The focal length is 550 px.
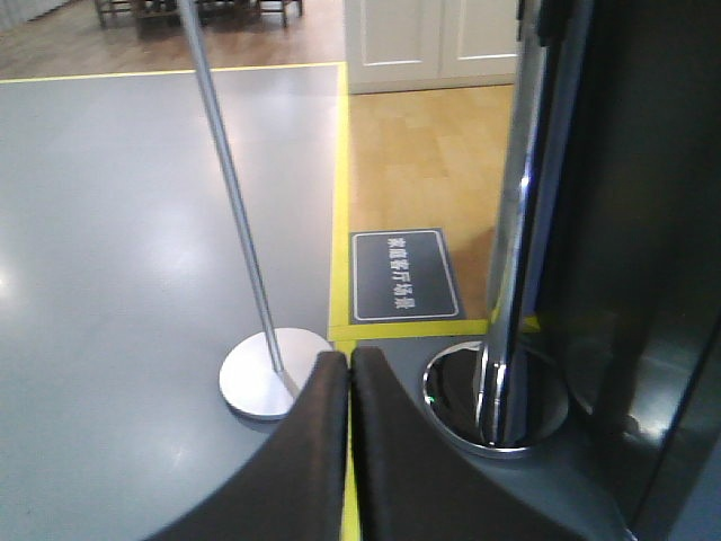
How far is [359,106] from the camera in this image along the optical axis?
276.9 centimetres

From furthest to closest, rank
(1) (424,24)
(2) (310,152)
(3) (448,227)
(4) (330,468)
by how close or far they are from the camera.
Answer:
(1) (424,24), (2) (310,152), (3) (448,227), (4) (330,468)

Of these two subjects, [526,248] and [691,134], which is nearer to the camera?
[691,134]

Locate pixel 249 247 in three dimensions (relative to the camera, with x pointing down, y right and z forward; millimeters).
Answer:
(-1, -187, 1083)

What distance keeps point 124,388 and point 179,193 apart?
978 mm

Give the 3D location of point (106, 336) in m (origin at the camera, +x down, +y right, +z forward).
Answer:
(0.235, -0.635, 1.494)

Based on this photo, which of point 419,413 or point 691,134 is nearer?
point 419,413

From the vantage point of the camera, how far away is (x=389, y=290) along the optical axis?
5.125 feet

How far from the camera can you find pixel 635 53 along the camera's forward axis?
33.47 inches

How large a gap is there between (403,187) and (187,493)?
4.264 ft

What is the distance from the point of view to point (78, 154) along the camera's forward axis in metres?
2.525

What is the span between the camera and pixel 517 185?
36.01 inches

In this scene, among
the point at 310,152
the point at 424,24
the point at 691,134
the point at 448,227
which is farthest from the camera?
the point at 424,24

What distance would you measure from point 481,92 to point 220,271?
5.704ft

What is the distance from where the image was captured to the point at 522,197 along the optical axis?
0.921 m

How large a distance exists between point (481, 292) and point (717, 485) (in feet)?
2.731

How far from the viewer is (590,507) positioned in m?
1.015

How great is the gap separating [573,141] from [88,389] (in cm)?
121.8

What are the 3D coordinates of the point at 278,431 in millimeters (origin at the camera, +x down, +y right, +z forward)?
(28, -10, 85)

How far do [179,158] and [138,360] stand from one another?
1216 millimetres

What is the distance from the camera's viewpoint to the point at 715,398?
2.249ft

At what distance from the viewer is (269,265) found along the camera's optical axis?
1708mm

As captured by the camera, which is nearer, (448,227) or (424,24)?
(448,227)
